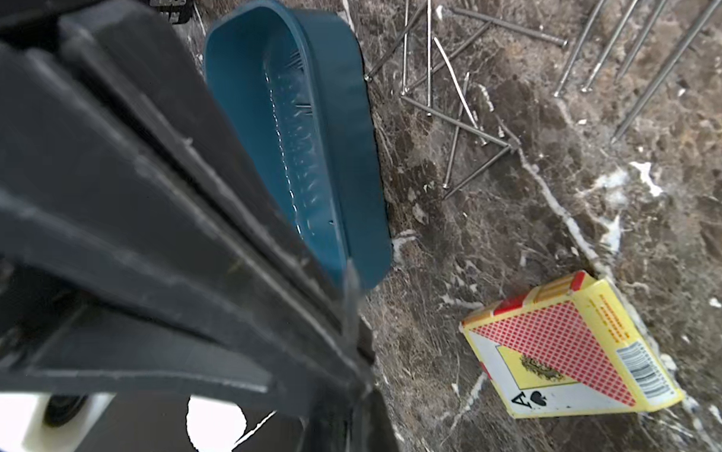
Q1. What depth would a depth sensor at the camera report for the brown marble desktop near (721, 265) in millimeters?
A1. Around 187mm.

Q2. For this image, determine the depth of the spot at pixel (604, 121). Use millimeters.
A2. It's roughly 198mm from the lens.

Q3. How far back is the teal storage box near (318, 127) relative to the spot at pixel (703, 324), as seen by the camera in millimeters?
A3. by 56mm

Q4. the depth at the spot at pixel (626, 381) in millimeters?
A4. 219mm or so.

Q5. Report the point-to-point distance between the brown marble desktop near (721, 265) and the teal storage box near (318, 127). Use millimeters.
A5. I get 218mm.

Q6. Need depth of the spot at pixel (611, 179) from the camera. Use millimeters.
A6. Roughly 206mm.

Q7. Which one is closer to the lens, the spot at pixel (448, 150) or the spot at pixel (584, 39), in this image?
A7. The spot at pixel (584, 39) is nearer.

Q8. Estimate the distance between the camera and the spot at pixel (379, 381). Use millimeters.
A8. That's 436mm.

